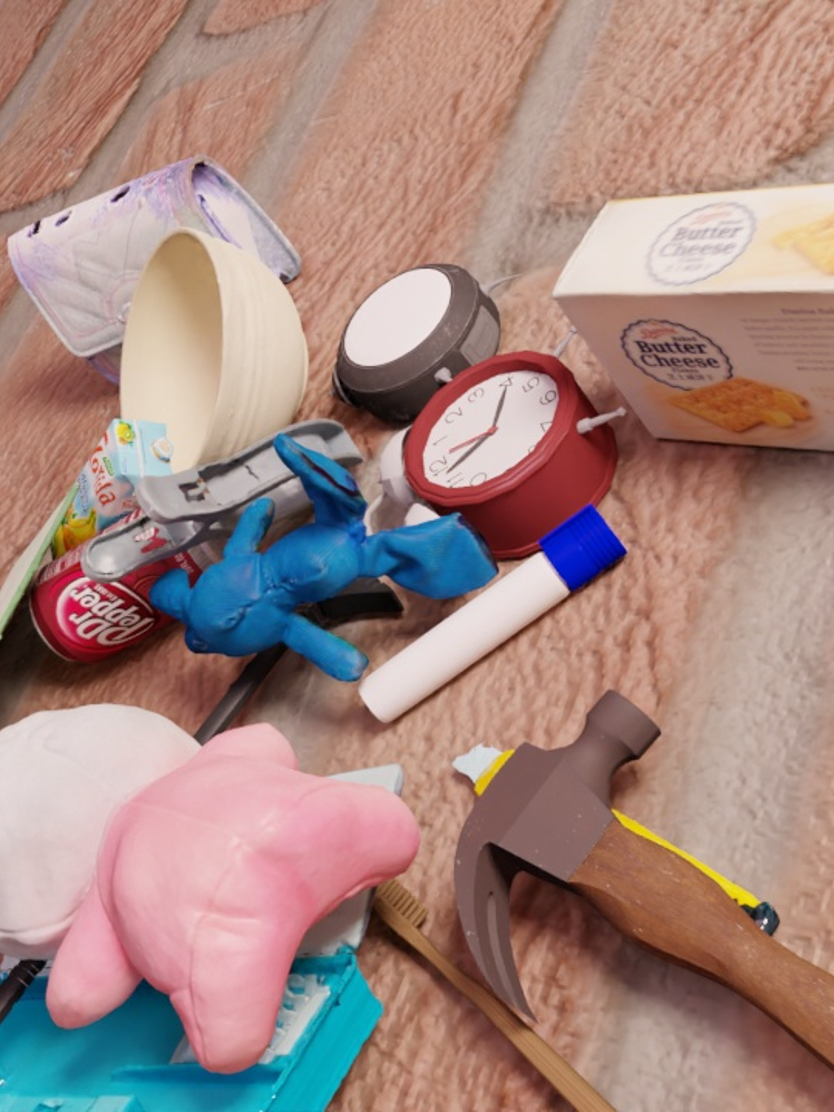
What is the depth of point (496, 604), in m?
0.627
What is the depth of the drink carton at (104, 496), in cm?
81.9
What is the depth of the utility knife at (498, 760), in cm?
54.6
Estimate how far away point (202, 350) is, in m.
0.783
